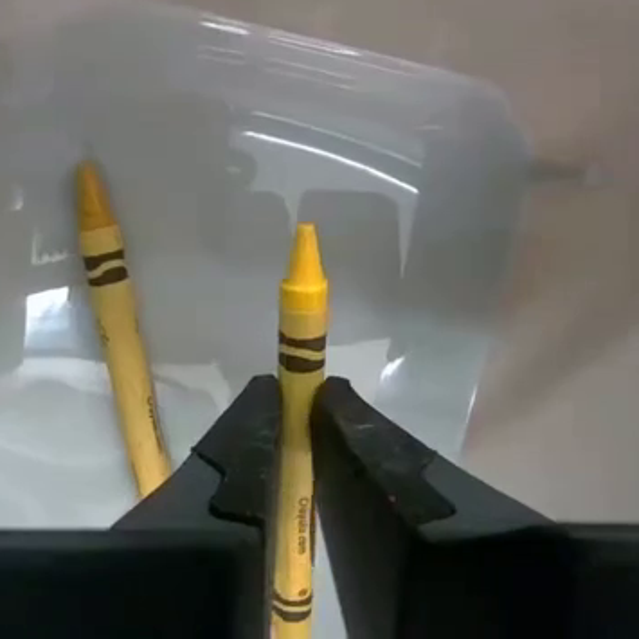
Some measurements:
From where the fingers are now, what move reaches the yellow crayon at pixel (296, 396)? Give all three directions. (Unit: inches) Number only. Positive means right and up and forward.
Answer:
-0.1, 0.4, -0.4
